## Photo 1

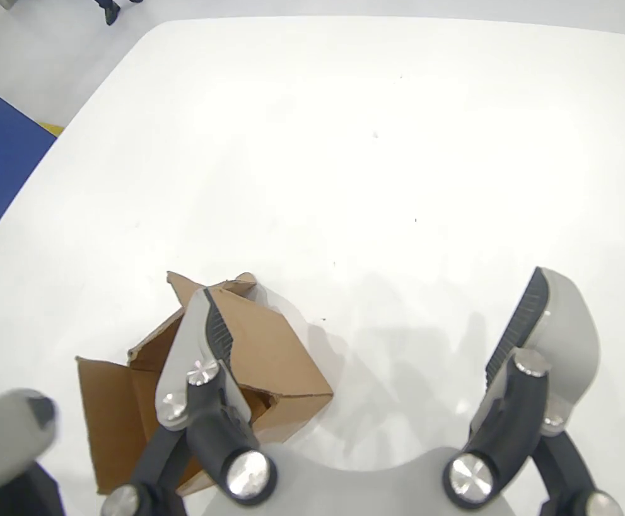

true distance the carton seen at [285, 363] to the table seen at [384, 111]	10.3 inches.
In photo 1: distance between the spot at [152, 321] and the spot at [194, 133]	9.3 inches.
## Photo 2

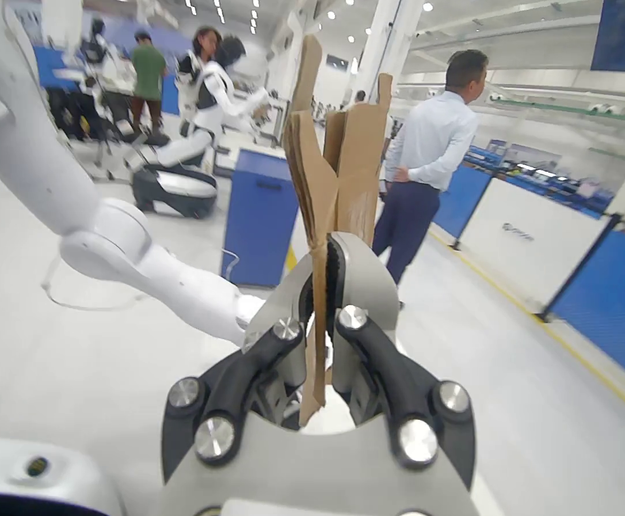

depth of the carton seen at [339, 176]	4.8 inches.
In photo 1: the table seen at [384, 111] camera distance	12.1 inches.
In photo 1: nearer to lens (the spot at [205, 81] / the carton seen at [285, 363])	The carton seen at [285, 363].
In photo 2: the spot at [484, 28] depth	176.9 inches.
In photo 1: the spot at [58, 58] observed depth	105.1 inches.
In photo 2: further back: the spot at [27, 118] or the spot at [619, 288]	The spot at [619, 288].
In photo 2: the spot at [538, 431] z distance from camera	63.4 inches.
